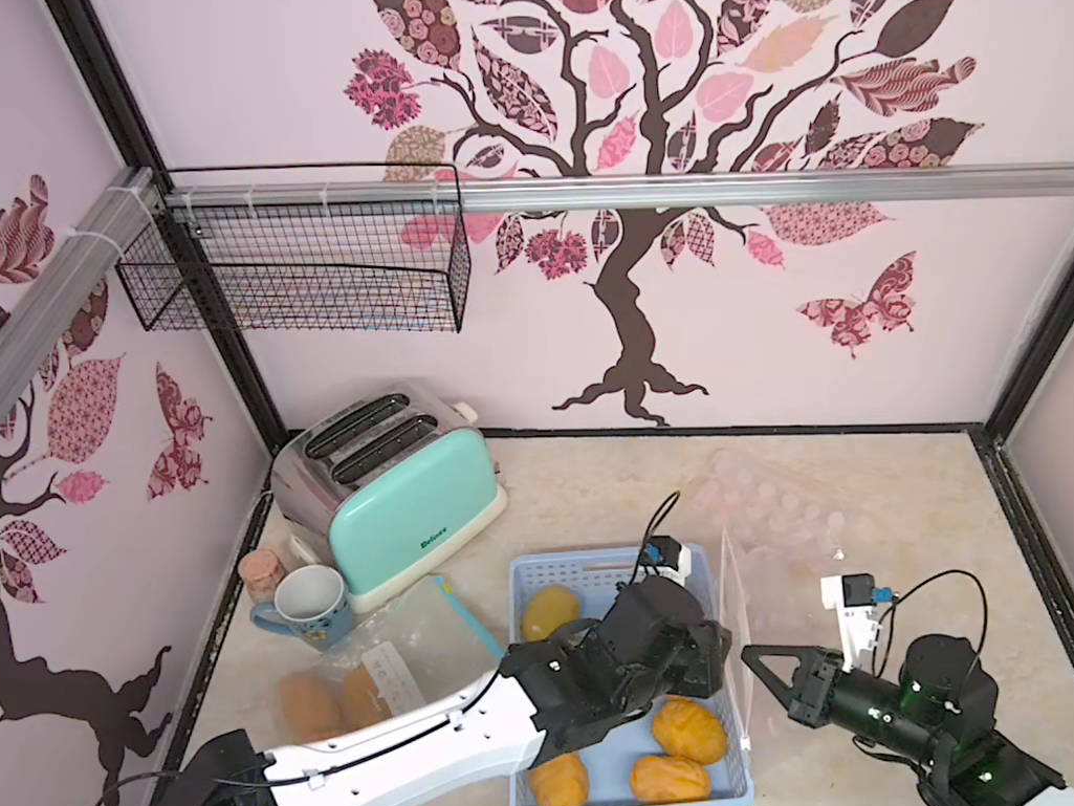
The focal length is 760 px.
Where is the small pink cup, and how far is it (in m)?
(261, 570), 0.932 m
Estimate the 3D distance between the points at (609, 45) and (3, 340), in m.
0.670
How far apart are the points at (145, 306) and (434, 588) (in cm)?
46.6
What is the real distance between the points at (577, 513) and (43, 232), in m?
0.702
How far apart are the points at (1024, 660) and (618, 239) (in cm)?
76.7
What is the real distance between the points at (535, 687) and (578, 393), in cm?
73.8
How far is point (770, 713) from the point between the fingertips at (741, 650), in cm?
6.6
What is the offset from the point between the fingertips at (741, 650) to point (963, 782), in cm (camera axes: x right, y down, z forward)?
15.6, 8.0, -14.4
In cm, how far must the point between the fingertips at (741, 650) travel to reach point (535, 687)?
28.1
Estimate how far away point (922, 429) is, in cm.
125.0
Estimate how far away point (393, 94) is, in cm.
86.9
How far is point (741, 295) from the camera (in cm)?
109.5
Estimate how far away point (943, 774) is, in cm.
61.6
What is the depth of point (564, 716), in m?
0.544
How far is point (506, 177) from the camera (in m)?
0.947
